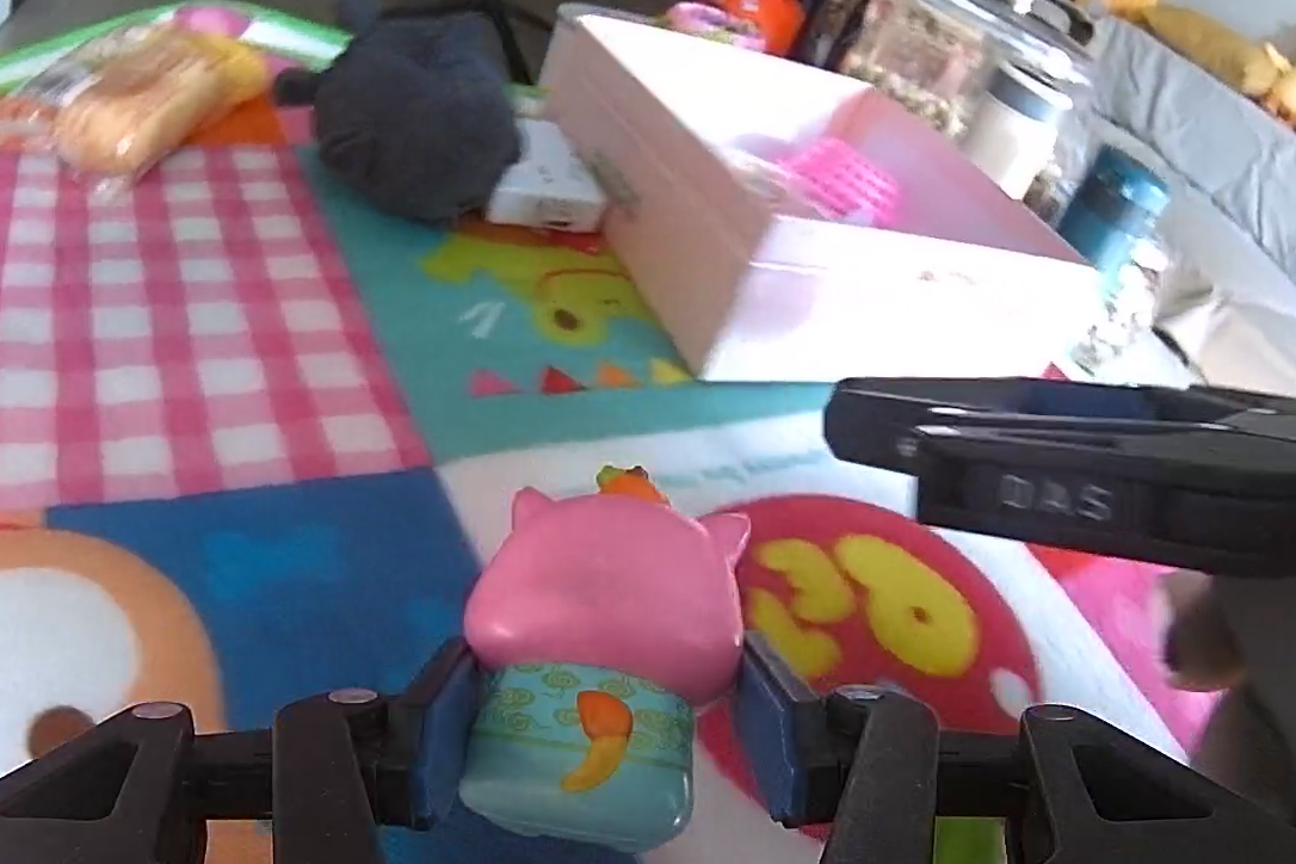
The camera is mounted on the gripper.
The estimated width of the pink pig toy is 41 millimeters.
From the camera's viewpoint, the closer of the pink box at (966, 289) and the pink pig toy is the pink pig toy.
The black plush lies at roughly 296 millimeters from the camera.
